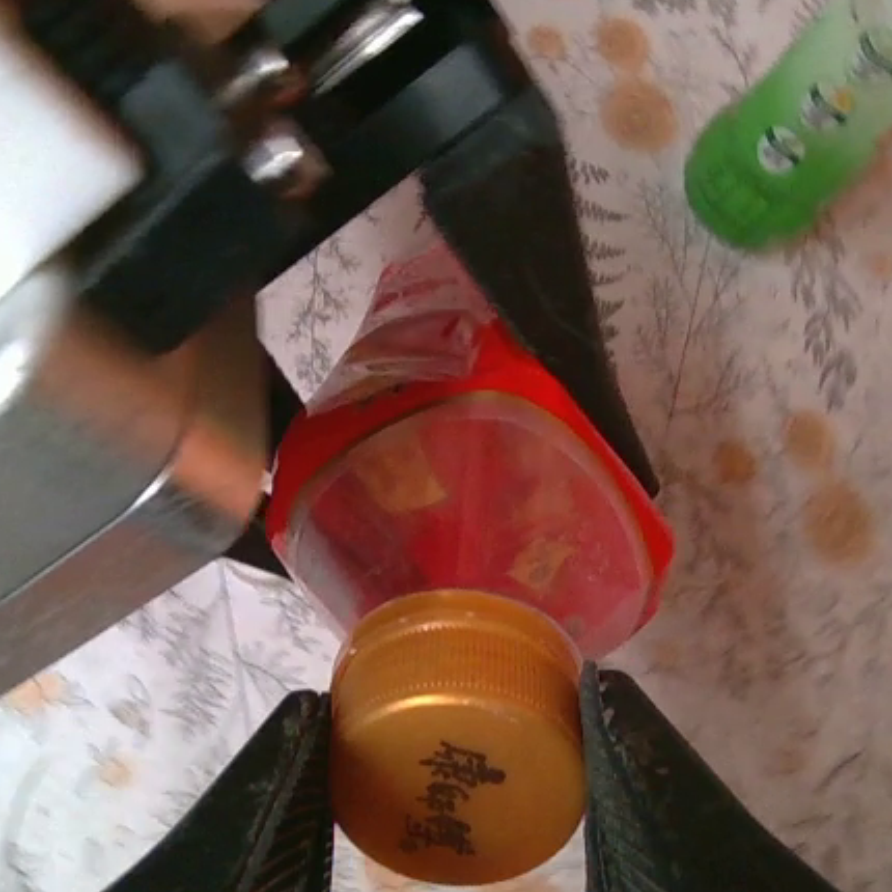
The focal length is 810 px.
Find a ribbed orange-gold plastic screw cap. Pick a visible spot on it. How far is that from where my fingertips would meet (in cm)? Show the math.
Where the fingertips would meet: pixel (451, 719), depth ≈ 9.6 cm
Ribbed orange-gold plastic screw cap: pixel (457, 754), depth ≈ 8.3 cm
Forward = object depth − fingertip depth = 8.3 − 9.6 = -1.3 cm
Right of the fingertips ≈ 0.0 cm
Down from the fingertips ≈ -0.1 cm
Total distance = √(forward² + right² + down²) = √((-1.3)² + 0.0² + (-0.1)²) = 1.3 cm
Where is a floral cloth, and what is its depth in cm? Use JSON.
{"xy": [861, 405], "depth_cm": 37.9}
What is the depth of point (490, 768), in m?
0.069
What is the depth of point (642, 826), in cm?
6.5
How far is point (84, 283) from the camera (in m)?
0.062
